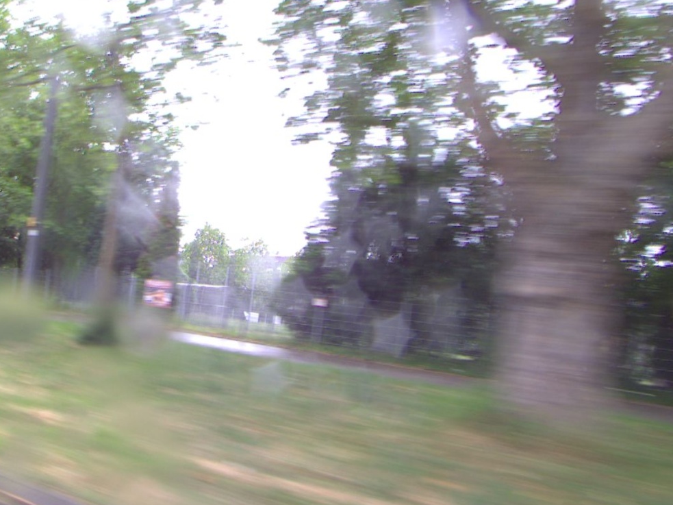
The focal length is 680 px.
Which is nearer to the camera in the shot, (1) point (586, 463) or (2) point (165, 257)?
(1) point (586, 463)

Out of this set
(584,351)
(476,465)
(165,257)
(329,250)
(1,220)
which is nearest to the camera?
(476,465)

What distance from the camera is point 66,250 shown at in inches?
947

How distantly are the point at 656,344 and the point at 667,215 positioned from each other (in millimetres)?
2776

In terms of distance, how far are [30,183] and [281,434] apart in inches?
897

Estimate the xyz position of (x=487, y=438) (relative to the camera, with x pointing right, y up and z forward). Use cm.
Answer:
(136, -164, 635)

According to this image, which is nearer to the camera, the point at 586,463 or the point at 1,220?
the point at 586,463

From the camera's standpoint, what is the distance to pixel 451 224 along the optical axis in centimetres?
1846

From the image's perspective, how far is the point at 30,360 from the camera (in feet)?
32.7

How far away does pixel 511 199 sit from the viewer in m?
6.52

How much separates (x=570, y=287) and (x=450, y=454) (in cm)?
175

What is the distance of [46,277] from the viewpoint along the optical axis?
2882 cm

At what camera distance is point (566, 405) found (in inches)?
246

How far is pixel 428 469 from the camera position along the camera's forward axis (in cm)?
582

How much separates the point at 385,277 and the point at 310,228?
323 cm

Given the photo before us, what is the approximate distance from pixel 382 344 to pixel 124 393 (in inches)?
396

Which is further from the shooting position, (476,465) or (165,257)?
(165,257)

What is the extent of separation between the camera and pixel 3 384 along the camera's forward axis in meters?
8.29

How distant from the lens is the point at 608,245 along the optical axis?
626 centimetres

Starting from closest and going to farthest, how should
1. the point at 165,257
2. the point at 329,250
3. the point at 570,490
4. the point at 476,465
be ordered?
the point at 570,490
the point at 476,465
the point at 329,250
the point at 165,257

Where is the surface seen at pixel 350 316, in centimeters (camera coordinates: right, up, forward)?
(35, -163, 1825)

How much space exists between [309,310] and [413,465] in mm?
13884

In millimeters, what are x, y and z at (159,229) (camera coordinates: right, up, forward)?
(-6199, 824, 23311)
